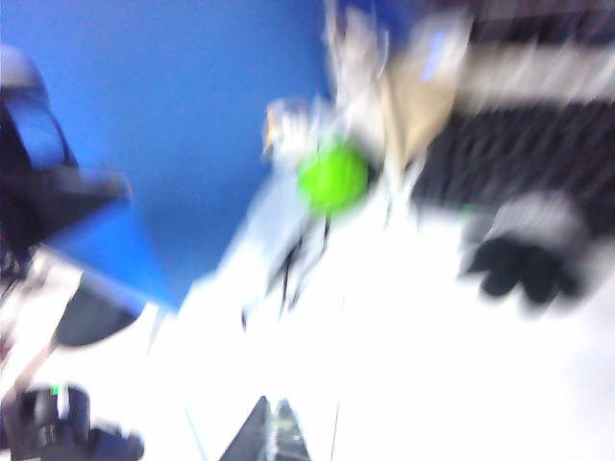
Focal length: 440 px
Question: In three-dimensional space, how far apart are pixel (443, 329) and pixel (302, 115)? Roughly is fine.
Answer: Roughly 35 centimeters

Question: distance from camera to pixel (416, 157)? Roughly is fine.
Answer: Roughly 48 centimeters

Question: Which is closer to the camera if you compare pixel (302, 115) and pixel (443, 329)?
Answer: Pixel (443, 329)

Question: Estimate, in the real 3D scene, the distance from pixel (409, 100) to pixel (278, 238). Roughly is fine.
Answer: Roughly 21 centimeters

